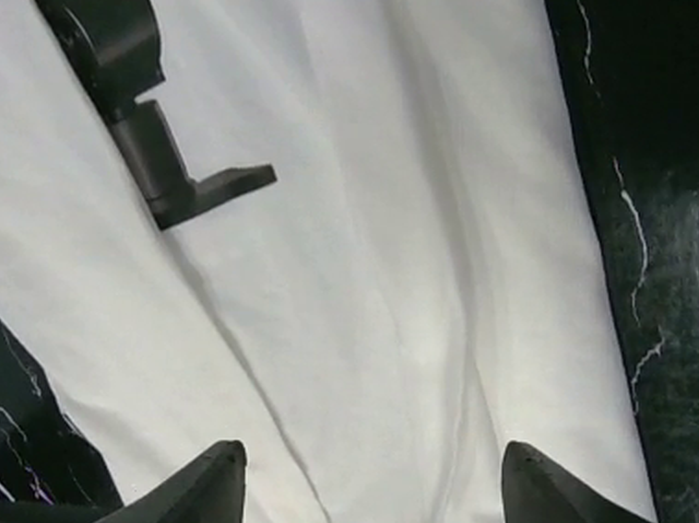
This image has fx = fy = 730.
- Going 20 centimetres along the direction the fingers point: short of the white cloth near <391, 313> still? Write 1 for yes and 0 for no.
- 0
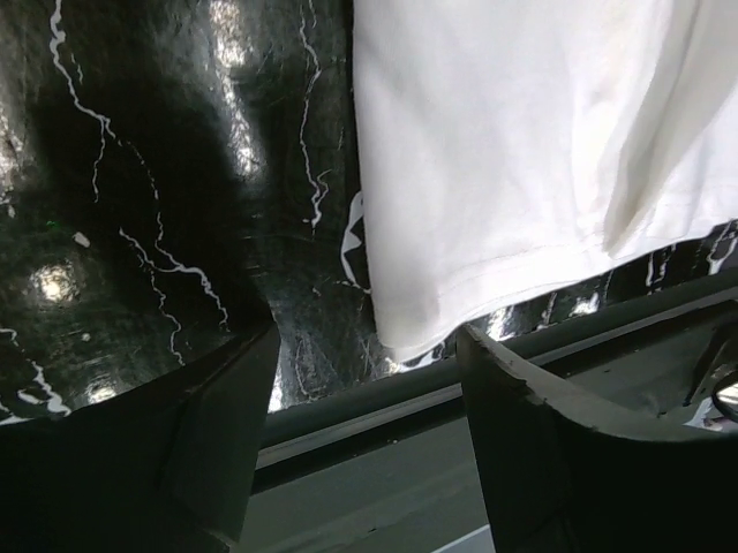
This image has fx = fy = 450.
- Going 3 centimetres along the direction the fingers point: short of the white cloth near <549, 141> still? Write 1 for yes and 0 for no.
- 1
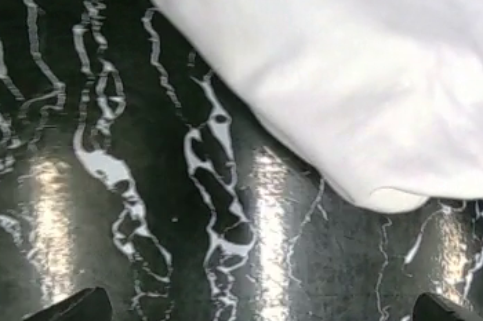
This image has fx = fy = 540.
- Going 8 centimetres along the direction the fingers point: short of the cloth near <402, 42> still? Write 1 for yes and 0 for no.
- 1
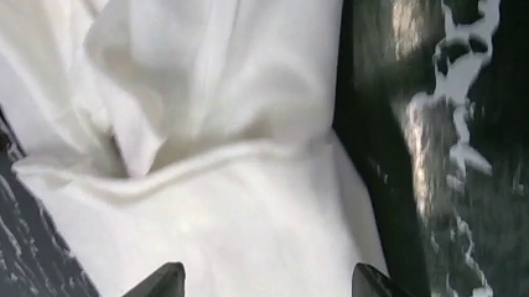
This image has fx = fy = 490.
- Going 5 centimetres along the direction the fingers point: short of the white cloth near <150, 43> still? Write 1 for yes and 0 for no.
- 1
